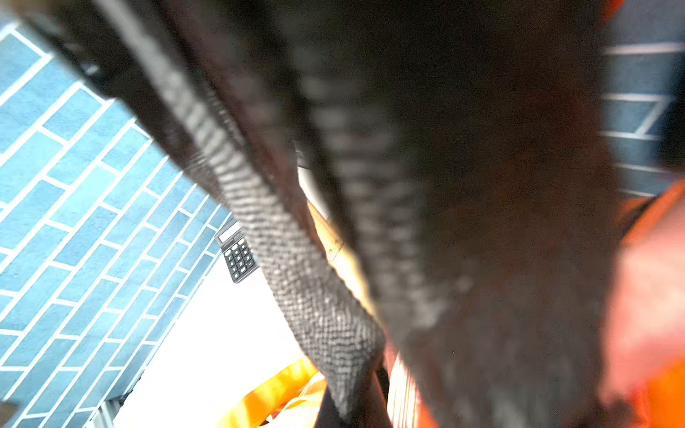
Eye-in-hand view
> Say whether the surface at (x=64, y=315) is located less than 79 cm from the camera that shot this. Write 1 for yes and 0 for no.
1
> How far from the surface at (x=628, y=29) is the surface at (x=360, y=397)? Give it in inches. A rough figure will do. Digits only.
13
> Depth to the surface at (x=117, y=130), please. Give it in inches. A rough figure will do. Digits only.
18
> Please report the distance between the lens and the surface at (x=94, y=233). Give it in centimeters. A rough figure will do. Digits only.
47
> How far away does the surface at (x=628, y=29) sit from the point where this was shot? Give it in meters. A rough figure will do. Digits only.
0.20
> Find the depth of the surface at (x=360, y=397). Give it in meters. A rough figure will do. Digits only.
0.07
